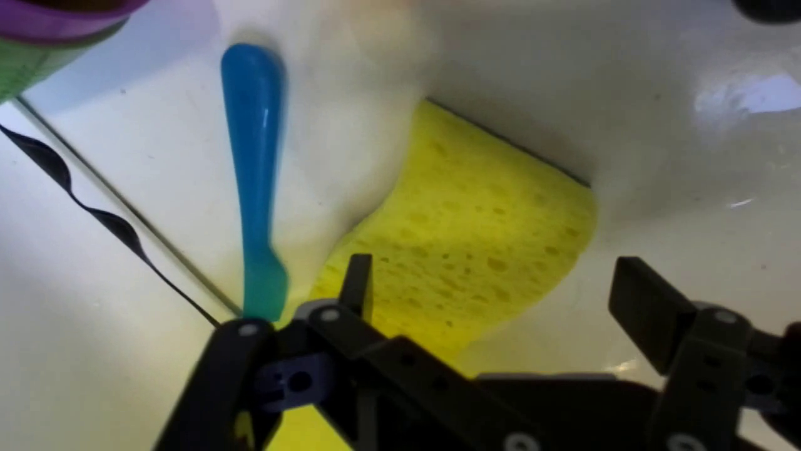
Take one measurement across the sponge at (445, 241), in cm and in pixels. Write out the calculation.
Actual size ≈ 6.9 cm
Opposite edges: (382, 204), (541, 299)
Size in pixels = √((541 - 382)² + (299 - 204)²) = 185 px
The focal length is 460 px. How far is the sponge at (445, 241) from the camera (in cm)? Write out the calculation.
Depth = focal length × actual size / size in pixels = 460 × 6.9 / 185 = 17.2 cm
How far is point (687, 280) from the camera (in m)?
0.179
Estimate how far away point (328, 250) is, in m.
0.212
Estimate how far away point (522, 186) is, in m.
0.151
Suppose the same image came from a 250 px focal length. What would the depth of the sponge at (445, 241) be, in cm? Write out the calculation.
Depth = focal length × actual size / size in pixels = 250 × 6.9 / 185 = 9.3 cm
